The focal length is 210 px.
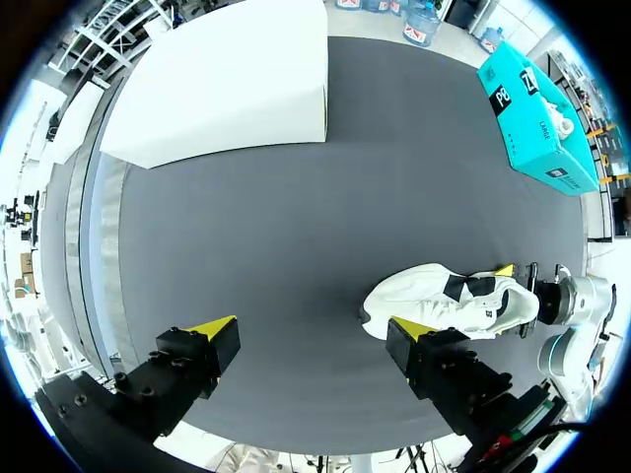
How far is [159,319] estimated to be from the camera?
323 mm

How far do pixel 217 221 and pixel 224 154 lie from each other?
11.5 cm

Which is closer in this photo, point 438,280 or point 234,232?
point 438,280

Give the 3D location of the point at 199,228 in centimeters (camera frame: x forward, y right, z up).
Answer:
(31.1, -19.1, 2.3)

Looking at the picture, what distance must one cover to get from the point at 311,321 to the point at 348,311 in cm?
5.8

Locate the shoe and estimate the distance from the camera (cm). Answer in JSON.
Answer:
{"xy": [449, 301], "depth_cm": 21.6}

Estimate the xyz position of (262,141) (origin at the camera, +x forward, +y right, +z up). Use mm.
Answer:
(281, -77, 151)

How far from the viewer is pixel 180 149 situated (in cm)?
26.7

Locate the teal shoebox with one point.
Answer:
(537, 129)

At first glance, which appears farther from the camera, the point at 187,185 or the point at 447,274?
the point at 187,185

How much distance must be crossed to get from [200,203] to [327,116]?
0.255 m

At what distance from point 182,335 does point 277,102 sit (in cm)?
22.2

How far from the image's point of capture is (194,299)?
314 mm

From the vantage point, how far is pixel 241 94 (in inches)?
6.37

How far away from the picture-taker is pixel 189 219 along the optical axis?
0.313 meters

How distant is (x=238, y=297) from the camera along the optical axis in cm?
30.8

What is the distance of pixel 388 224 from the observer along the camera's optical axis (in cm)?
29.0

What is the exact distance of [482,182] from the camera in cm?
27.5
